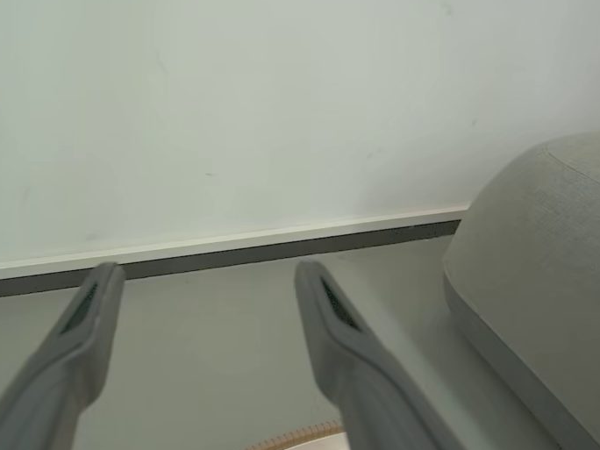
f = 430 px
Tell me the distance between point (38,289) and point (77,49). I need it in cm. 39.4 cm
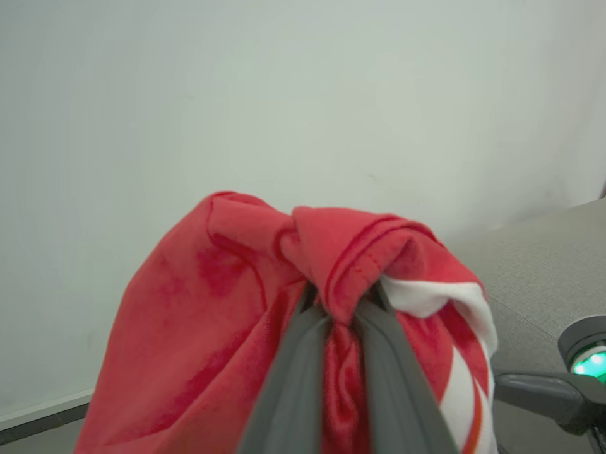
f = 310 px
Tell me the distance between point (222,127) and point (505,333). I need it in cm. 58.0 cm
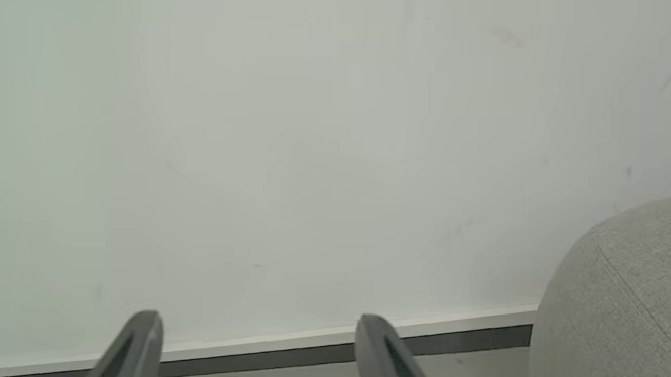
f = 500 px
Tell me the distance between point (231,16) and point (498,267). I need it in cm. 46.0 cm
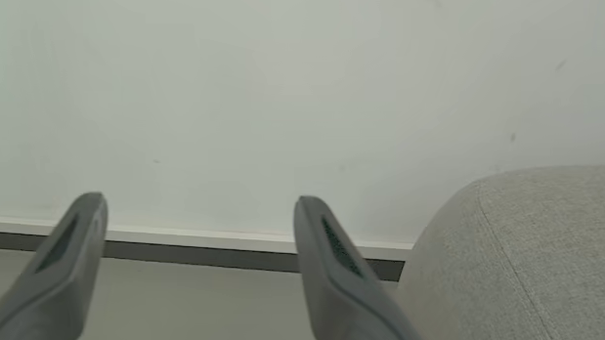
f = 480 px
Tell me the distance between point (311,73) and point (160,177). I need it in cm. 27.0 cm
